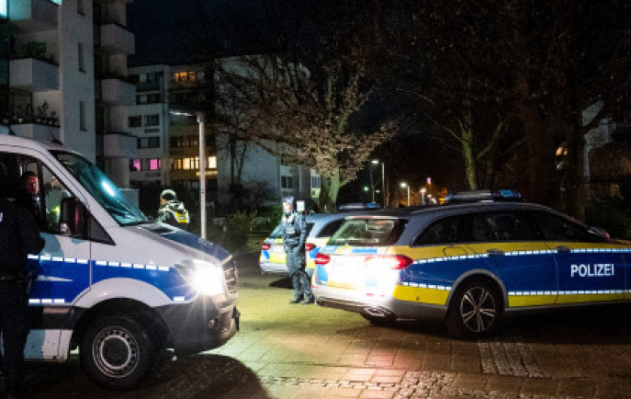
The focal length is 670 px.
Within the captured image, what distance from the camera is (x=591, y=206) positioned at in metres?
22.5

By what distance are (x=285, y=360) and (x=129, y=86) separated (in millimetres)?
32234

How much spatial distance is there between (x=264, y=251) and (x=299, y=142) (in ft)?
63.8

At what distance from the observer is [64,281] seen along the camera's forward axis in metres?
5.85

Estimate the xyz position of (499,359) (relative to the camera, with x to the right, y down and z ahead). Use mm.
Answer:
(1943, 1701, 7291)

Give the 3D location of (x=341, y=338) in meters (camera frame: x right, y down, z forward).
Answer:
(0.32, 1.73, 8.41)

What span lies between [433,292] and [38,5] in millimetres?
24203

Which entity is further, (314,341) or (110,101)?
(110,101)

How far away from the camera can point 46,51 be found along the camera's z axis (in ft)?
94.4

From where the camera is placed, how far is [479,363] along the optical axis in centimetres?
711

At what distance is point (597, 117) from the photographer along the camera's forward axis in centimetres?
1639

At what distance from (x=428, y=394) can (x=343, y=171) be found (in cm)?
3102

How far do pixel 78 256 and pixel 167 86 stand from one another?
64.2 metres

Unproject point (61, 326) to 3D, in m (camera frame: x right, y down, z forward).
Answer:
(-2.26, 1.13, 5.85)

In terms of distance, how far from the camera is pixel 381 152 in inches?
2770

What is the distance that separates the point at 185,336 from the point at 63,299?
1121 mm

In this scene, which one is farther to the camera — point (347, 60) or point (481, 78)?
point (347, 60)

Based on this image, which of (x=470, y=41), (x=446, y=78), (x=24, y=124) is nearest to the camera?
(x=470, y=41)

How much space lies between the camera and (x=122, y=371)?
593 centimetres

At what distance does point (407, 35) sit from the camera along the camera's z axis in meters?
16.4

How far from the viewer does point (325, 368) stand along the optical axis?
270 inches

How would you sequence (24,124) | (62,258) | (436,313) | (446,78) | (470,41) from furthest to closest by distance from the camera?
(24,124), (446,78), (470,41), (436,313), (62,258)
